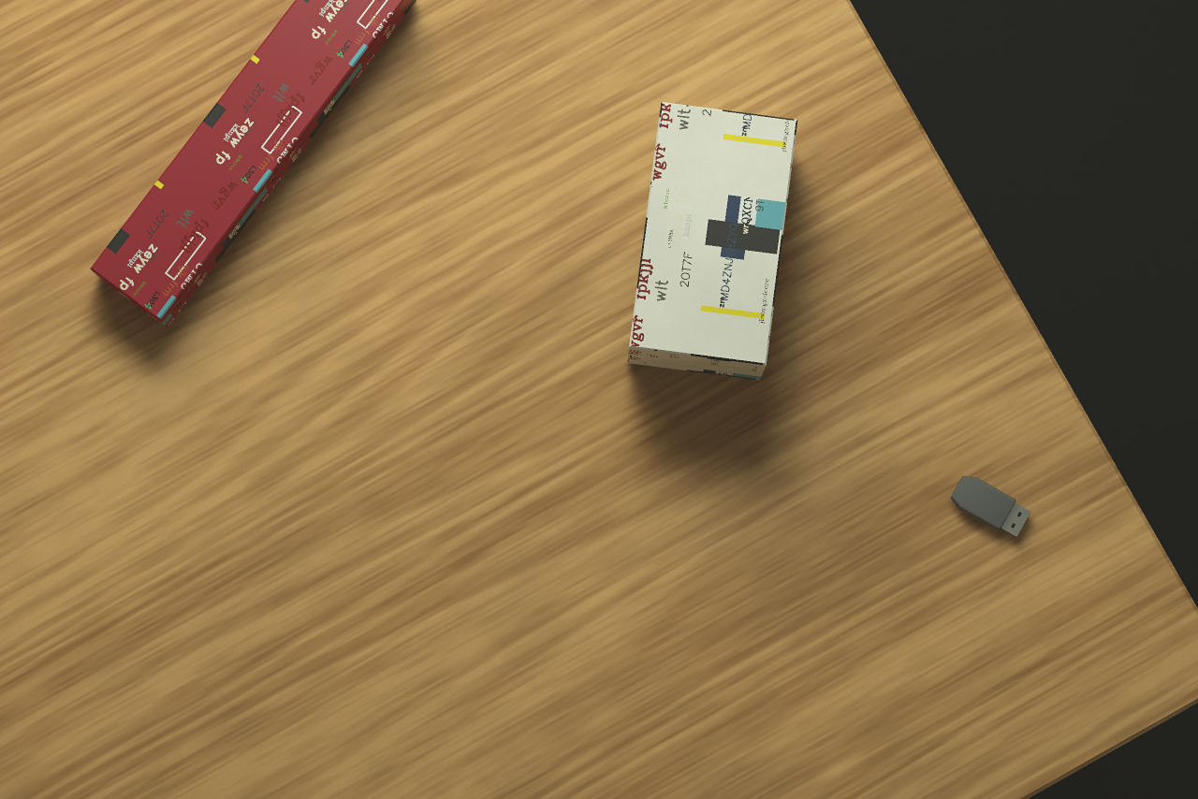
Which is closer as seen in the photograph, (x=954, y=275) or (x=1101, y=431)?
(x=954, y=275)

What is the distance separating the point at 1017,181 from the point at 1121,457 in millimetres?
209

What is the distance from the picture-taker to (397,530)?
1.93m

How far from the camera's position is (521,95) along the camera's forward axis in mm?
1953

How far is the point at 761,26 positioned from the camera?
1.96m

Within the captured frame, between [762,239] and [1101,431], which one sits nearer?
[762,239]

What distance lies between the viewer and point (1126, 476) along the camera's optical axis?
2851mm

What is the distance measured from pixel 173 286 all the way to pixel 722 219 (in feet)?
0.86

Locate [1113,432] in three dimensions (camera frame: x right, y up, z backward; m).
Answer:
(0.364, -0.024, -2.854)

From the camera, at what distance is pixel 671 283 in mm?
1868

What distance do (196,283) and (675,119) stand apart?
24.7 cm

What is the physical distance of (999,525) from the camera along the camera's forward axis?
75.81 inches

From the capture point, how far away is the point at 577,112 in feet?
6.40

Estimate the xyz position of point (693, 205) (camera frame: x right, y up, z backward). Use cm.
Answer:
(4.4, 9.0, -187.1)

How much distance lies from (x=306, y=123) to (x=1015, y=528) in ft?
1.28

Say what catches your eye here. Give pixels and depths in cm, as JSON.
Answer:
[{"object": "plug", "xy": [989, 505], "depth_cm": 192.7}]

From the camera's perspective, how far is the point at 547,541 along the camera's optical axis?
1934mm
